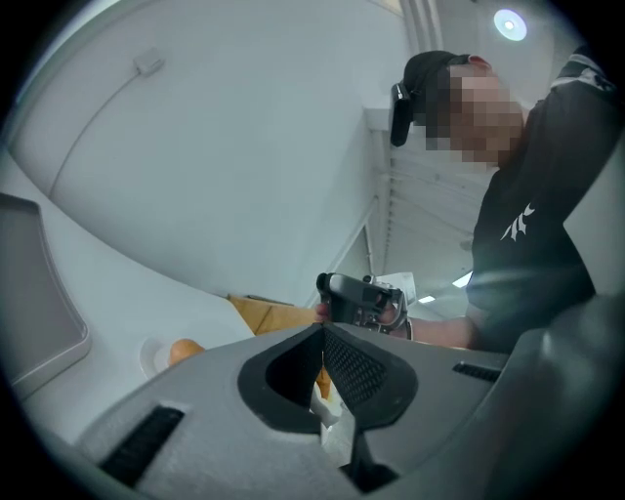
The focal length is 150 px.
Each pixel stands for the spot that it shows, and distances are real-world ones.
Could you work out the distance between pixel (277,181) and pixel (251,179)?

about 132 mm

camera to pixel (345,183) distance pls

about 1046 mm

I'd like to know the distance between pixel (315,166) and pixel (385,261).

about 3482 mm

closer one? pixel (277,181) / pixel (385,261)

pixel (277,181)

